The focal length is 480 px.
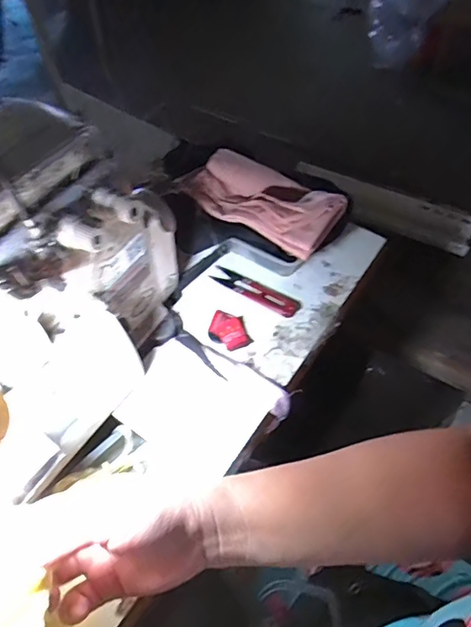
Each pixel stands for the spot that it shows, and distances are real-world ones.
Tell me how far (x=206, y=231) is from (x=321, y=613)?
1.312 feet

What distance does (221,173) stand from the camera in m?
0.553

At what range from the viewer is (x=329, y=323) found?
501mm

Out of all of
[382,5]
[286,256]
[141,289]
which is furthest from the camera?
[382,5]

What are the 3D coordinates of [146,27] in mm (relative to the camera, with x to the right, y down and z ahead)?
(-151, -487, 820)

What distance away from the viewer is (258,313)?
1.673 ft

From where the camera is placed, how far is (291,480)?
1.026 ft

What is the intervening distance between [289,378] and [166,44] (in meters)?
0.667

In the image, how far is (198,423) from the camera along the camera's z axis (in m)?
0.446

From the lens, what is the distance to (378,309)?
0.778 metres

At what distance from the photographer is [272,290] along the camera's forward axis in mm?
529

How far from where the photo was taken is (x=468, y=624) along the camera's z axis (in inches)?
8.94

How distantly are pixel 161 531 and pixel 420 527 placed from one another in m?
0.163

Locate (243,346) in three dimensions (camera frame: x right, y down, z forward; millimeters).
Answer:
(8, 34, 487)

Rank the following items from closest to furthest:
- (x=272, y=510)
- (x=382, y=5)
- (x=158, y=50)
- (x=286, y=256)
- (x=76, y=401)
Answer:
(x=272, y=510) < (x=76, y=401) < (x=286, y=256) < (x=158, y=50) < (x=382, y=5)

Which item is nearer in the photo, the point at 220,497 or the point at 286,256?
the point at 220,497

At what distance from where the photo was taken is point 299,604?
46.9 cm

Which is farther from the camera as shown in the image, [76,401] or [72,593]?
[76,401]

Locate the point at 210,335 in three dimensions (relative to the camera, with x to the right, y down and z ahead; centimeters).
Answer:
(-2.5, 2.3, 49.5)

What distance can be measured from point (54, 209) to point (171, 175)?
0.289 metres

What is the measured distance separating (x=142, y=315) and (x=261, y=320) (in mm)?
122

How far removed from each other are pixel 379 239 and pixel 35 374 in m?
0.404

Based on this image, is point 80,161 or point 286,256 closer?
point 80,161
